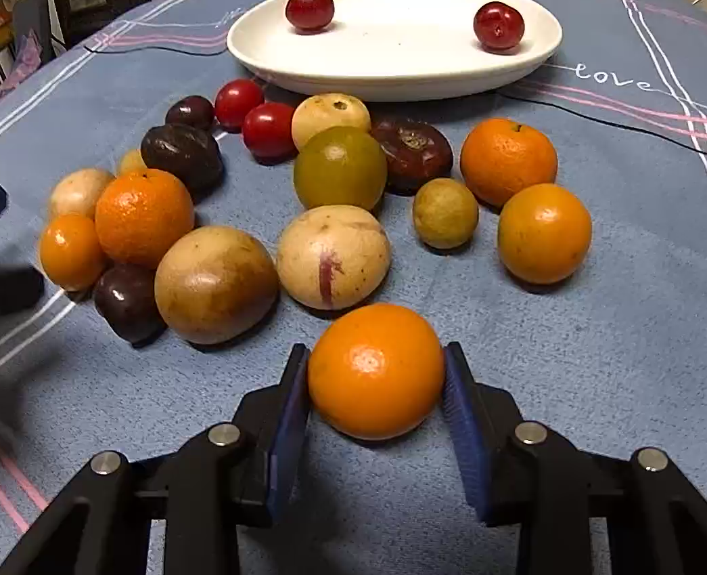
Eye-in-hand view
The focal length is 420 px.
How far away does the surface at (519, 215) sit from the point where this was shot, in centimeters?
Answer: Approximately 13.5 centimeters.
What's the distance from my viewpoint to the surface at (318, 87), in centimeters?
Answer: Estimated at 21.1 centimeters.
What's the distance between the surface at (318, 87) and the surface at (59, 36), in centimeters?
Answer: roughly 217.5 centimeters
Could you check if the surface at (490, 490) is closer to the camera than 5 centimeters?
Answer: no
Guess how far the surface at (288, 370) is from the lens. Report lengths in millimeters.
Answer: That's 110 millimeters.
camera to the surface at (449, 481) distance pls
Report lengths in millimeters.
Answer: It's about 111 millimeters away.
